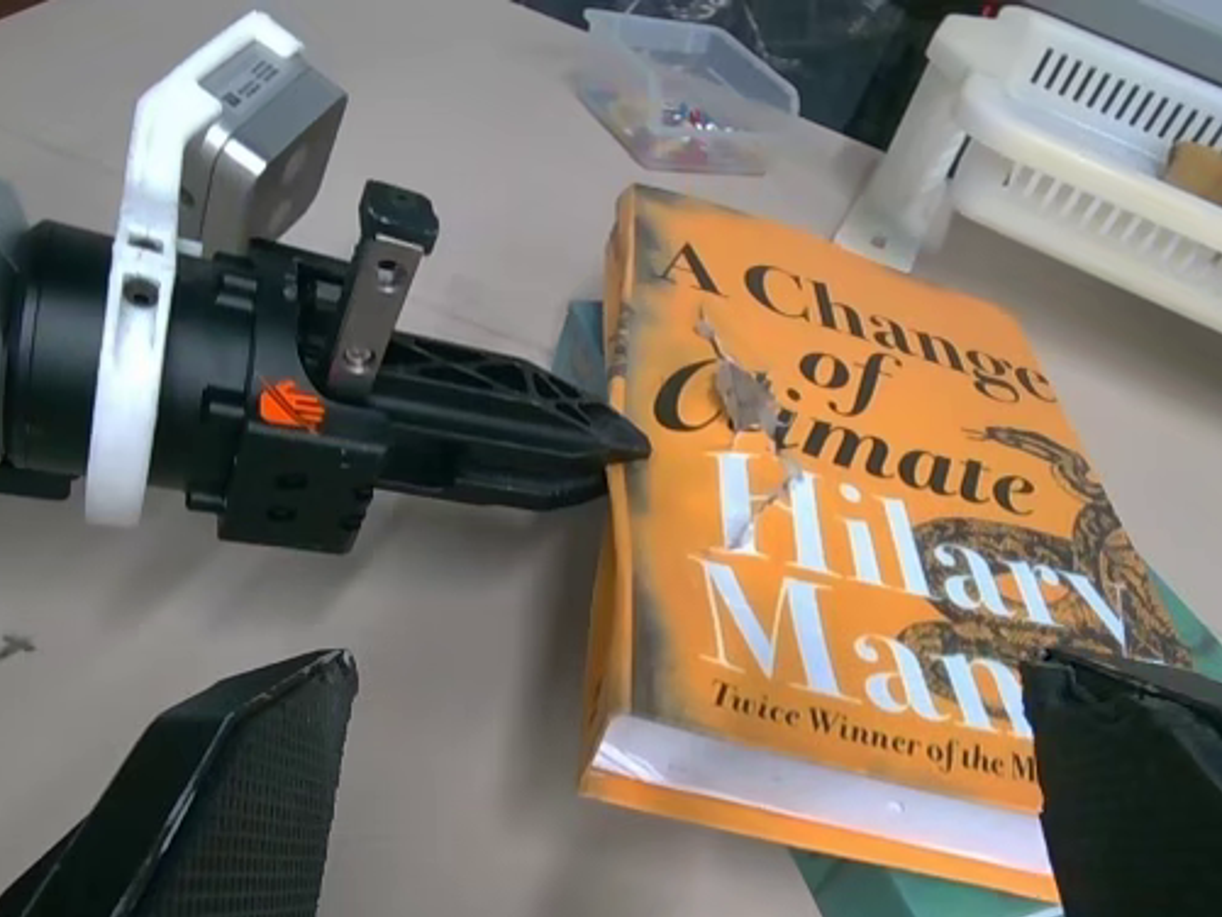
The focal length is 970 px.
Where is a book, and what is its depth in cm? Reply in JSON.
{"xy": [864, 518], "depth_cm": 25.3}
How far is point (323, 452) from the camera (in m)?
0.194
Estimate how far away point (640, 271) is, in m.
0.300
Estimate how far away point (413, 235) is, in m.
0.174
